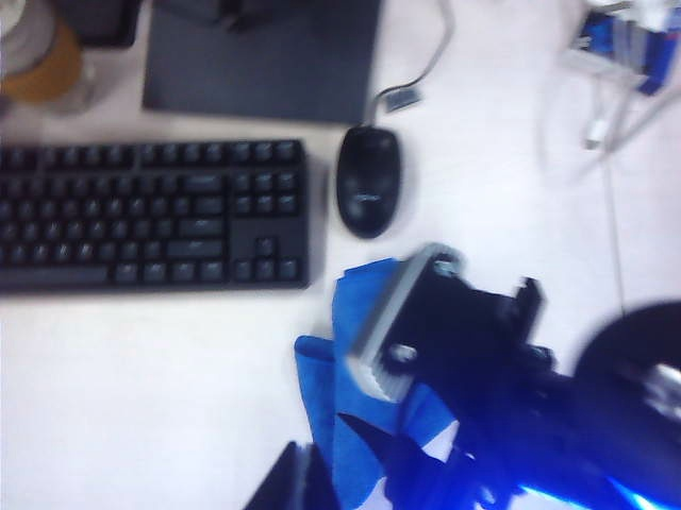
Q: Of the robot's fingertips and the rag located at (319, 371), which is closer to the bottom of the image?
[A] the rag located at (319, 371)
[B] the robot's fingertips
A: B
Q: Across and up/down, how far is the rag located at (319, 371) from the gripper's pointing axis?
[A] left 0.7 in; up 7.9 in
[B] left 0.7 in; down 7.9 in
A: B
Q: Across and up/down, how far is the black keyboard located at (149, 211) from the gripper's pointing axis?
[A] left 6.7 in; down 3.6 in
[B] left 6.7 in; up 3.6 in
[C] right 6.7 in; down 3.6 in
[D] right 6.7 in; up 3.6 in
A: A
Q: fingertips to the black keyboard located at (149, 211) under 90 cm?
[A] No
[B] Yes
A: B
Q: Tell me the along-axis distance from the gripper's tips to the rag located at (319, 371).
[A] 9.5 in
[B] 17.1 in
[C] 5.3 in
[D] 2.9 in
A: A
